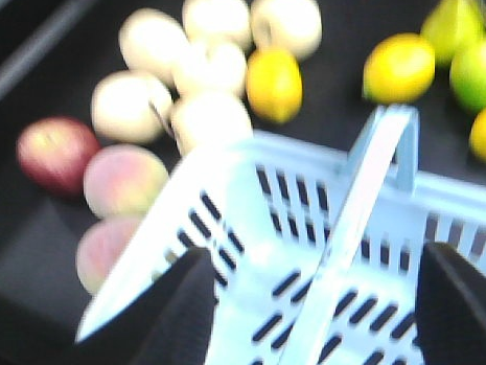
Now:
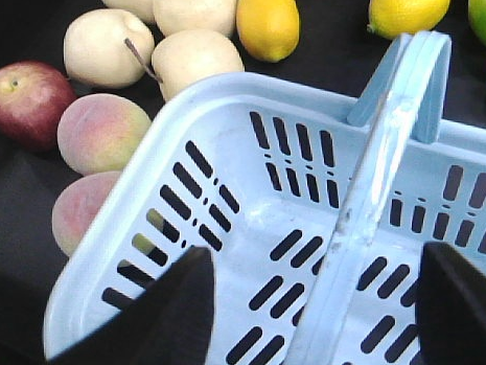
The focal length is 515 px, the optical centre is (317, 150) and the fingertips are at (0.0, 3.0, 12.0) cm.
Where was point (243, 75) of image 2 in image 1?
[250, 137]
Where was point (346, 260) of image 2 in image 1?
[327, 287]
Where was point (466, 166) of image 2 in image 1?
[441, 214]
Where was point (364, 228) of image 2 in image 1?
[342, 261]
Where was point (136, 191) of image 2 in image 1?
[155, 234]
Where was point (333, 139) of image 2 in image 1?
[327, 191]
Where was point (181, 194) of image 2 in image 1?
[194, 237]
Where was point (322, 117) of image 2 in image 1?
[318, 173]
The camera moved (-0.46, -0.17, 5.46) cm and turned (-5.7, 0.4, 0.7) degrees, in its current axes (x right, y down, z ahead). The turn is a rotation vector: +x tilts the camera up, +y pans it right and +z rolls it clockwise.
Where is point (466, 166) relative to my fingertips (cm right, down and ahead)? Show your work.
Match in image 1: (441, 214)
Lens distortion: small
Without the rotation = (441, 214) rotated by (5.7, -0.4, -0.7) degrees = (437, 161)
Disparity in x = 437 - 466 = -29 px
Pixels from centre = 437 - 317 = 120 px
Depth = (focal length * move right - pixels from centre * move ahead) / disparity = (515 * (-0.46) - 120 * 5.46) / (-29) = (-236.9 - 655.2) / (-29) = -892.1 / (-29) = 30.8 cm
Right of the camera = (x - centre x) * depth / focal length = (466 - 317) * 30.8 / 515 = 8.9 cm
Down from the camera = (y - centre y) * depth / focal length = (166 - 150) * 30.8 / 515 = 1.0 cm
From the fingertips = (right, down, depth) - fingertips = (8.9, 1.0, 30.8) - (0.0, 3.0, 12.0) = (8.9, -2.0, 18.8) cm
Between the fingers? no
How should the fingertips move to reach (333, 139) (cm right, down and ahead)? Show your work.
Match in image 1: (327, 191)
Lens distortion: small
Without the rotation = (327, 191) rotated by (5.7, -0.4, -0.7) degrees = (324, 140)
Disparity in x = 324 - 333 = -9 px, too small to triangulate
Depth ~ 33.6 cm
Right of the camera = (x - centre x) * depth / focal length = (333 - 317) * 33.6 / 515 = 1.0 cm
Down from the camera = (y - centre y) * depth / focal length = (139 - 150) * 33.6 / 515 = -0.7 cm
From the fingertips = (right, down, depth) - fingertips = (1.0, -0.7, 33.6) - (0.0, 3.0, 12.0) = (1.0, -3.7, 21.6) cm
Between the fingers? no
